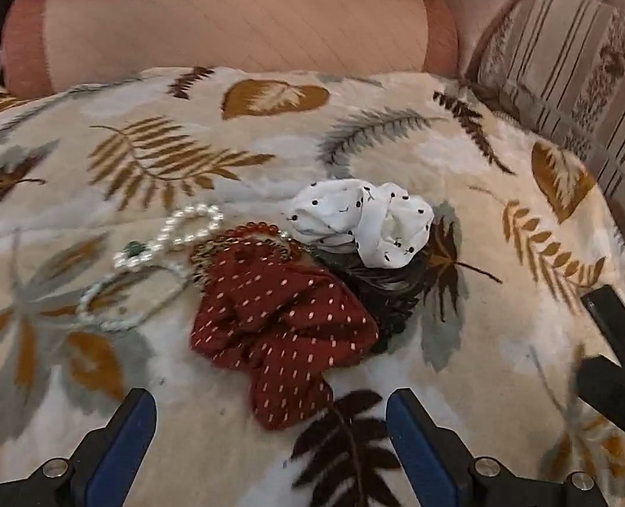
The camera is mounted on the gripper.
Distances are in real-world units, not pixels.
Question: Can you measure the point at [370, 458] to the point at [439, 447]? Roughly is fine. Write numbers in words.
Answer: Nine centimetres.

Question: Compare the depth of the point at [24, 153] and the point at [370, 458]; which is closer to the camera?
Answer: The point at [370, 458].

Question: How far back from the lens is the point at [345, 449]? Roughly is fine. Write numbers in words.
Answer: Sixteen centimetres.

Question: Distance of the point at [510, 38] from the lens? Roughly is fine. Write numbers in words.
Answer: Fifty-two centimetres.

